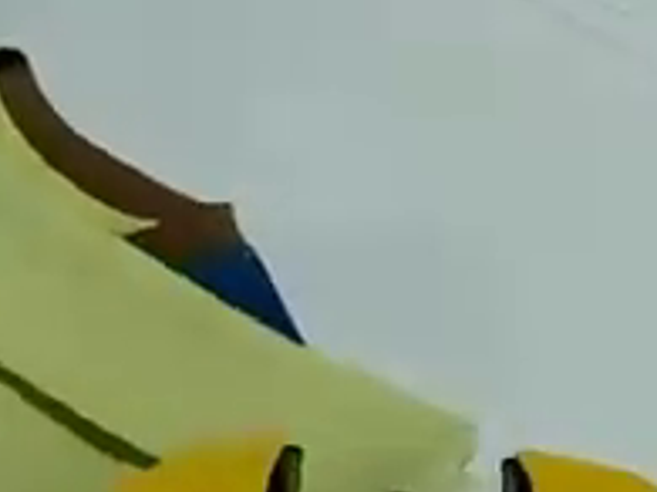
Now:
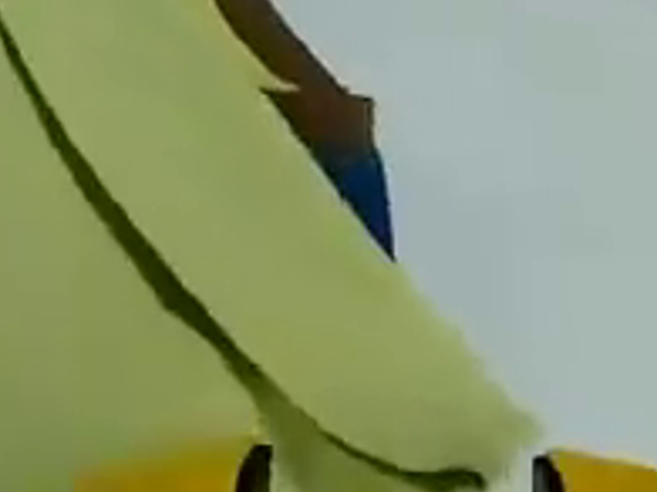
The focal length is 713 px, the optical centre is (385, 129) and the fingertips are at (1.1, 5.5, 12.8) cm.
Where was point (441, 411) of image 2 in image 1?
[372, 453]
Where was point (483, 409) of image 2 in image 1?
[416, 437]
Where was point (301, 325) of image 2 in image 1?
[226, 421]
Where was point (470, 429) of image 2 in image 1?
[402, 460]
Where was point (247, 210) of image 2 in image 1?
[145, 343]
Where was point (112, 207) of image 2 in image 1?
[23, 384]
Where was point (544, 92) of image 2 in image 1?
[393, 123]
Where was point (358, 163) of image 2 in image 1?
[232, 264]
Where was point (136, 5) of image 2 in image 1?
out of view
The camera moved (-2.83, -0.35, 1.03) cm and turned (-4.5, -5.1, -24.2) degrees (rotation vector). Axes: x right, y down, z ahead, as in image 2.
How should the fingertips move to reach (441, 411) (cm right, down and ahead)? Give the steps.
In image 1: (372, 453)
Lens distortion: too large to triangulate
Depth by eye: about 16.5 cm
Right of the camera: about 1.4 cm
Down from the camera: about 6.9 cm
From the fingertips = (right, down, depth) - fingertips = (1.4, 6.9, 16.5) - (1.1, 5.5, 12.8) = (0.3, 1.4, 3.7) cm
Would closing now pinch that exact spot? no
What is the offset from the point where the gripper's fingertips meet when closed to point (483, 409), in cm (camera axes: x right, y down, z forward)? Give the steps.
In image 1: (416, 437)
Lens distortion: too large to triangulate
Depth by eye: about 17.0 cm
Right of the camera: about 2.5 cm
Down from the camera: about 7.1 cm
From the fingertips = (right, down, depth) - fingertips = (2.5, 7.1, 17.0) - (1.1, 5.5, 12.8) = (1.4, 1.6, 4.2) cm
Would closing now pinch that exact spot? no
